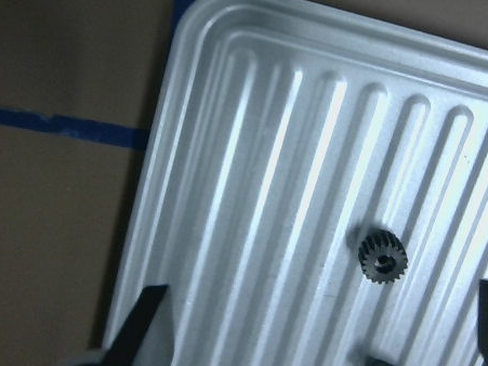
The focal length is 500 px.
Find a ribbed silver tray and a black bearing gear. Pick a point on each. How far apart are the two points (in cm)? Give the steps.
Ribbed silver tray: pixel (315, 126), depth ≈ 22.2 cm
Black bearing gear: pixel (382, 256), depth ≈ 22.9 cm
Offset across the image ≈ 6.7 cm
Depth offset = 22.9 - 22.2 = 0.7 cm
Distance = sqrt(offset across the image^2 + depth offset^2) = sqrt(6.7^2 + 0.7^2) = 6.7 cm
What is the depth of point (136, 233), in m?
0.222
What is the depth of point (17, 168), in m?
0.225
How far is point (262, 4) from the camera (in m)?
0.206
